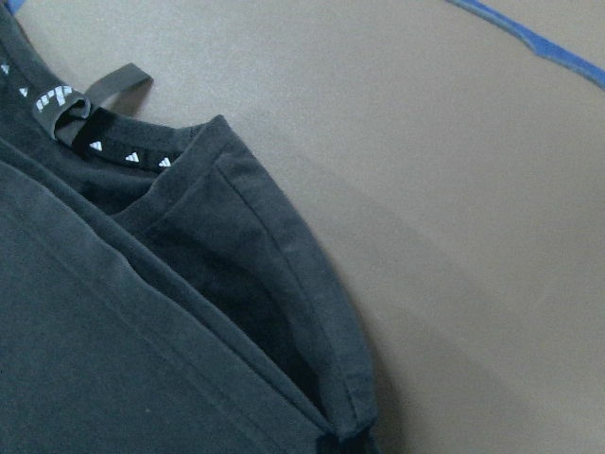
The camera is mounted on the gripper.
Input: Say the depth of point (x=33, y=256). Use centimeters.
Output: 20.9
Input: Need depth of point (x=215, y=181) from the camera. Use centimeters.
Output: 20.1
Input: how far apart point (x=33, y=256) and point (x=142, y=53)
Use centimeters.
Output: 11.9
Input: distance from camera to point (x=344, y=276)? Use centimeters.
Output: 20.0
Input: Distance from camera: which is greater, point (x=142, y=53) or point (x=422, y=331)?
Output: point (x=142, y=53)
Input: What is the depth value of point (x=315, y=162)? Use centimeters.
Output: 21.2
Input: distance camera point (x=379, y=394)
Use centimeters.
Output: 18.9
